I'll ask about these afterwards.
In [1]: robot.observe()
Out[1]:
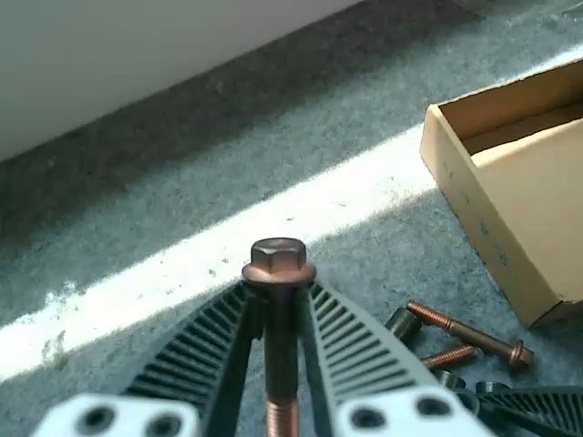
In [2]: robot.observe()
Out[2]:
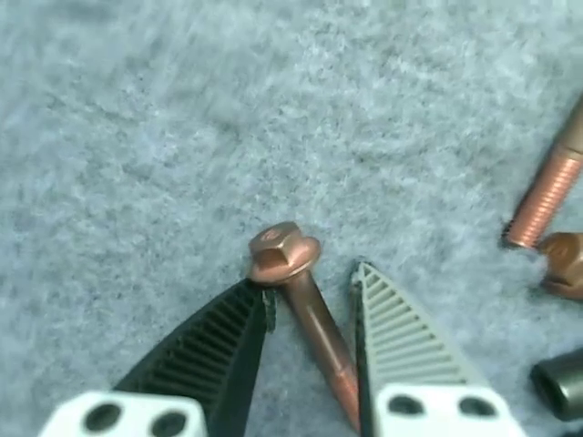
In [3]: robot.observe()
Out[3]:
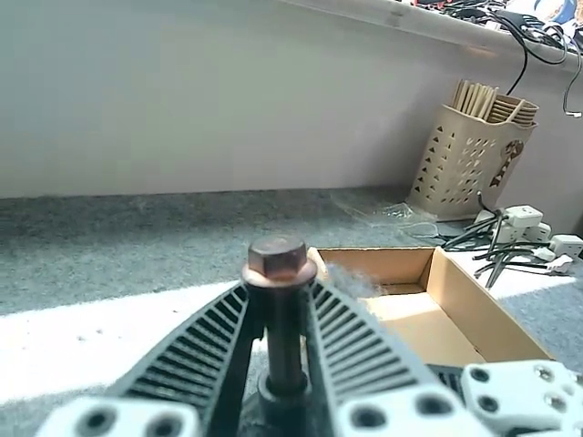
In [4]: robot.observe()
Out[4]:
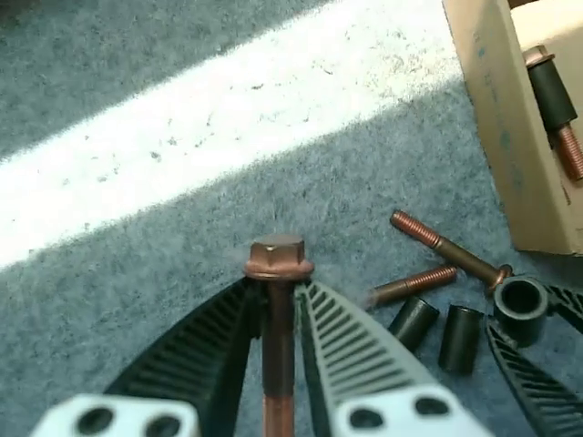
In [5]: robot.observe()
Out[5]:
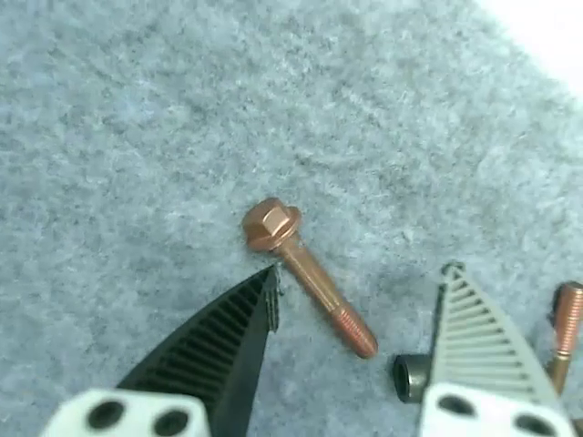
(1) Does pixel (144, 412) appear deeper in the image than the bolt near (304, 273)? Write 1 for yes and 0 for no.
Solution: 0
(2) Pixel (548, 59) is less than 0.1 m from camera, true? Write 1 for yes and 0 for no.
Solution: 0
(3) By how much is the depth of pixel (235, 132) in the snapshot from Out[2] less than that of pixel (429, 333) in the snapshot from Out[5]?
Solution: 0.057 m.
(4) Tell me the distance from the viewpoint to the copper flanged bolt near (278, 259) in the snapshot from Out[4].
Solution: Around 0.119 m.
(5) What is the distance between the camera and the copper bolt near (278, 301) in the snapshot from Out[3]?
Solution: Around 0.120 m.
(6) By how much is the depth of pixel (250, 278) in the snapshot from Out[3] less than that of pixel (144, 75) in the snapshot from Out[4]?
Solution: 0.125 m.
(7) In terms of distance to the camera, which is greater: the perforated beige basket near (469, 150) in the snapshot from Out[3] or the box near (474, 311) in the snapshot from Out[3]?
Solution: The perforated beige basket.
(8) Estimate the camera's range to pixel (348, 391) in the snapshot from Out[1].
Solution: Around 0.078 m.
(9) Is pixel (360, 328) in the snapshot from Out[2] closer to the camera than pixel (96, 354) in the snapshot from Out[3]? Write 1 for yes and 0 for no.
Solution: 1
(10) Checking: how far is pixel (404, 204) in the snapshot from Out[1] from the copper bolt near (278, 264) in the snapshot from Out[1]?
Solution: Around 0.219 m.
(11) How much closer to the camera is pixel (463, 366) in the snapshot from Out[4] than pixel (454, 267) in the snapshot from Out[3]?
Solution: 0.190 m.
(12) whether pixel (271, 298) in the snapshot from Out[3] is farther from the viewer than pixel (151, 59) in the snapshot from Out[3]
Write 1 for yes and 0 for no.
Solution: 0
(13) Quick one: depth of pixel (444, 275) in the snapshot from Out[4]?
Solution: Around 0.227 m.
